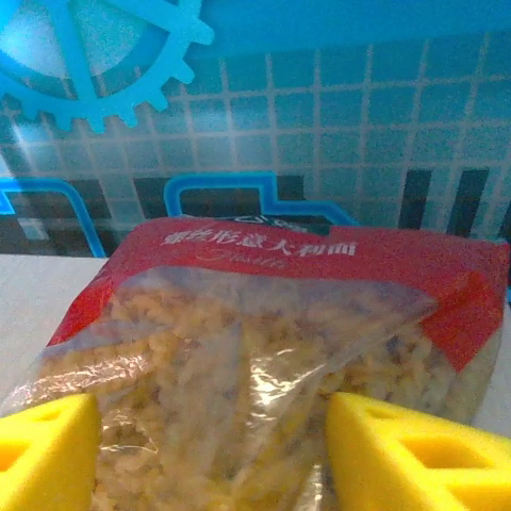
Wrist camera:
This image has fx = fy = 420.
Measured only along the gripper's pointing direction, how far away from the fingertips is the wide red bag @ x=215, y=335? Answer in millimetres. Around 37 mm
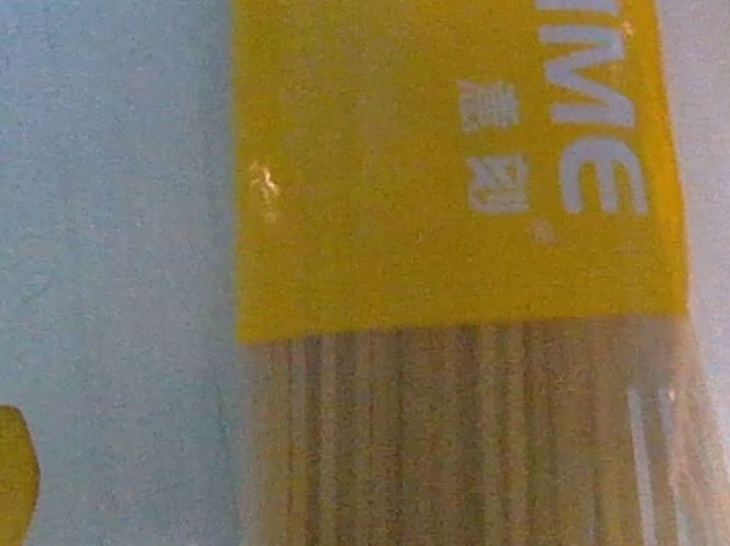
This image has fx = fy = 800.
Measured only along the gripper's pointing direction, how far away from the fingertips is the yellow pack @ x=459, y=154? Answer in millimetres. Around 43 mm
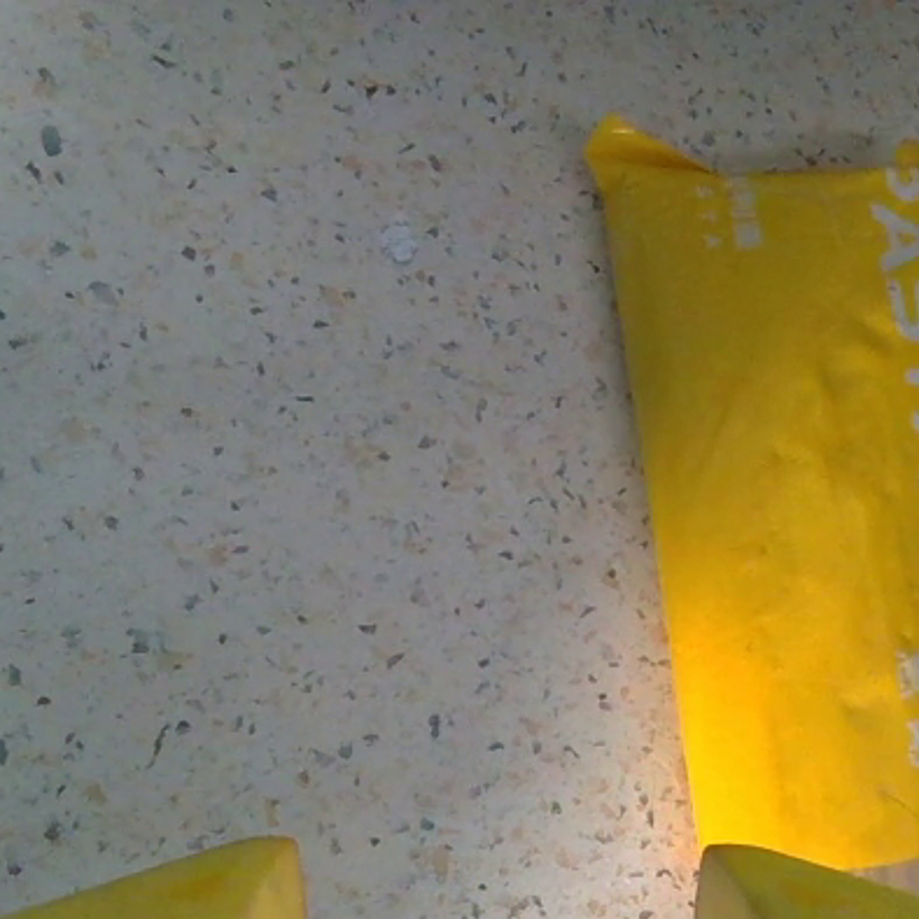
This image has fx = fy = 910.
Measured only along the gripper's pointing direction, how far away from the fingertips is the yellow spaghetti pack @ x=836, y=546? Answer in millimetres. Around 90 mm
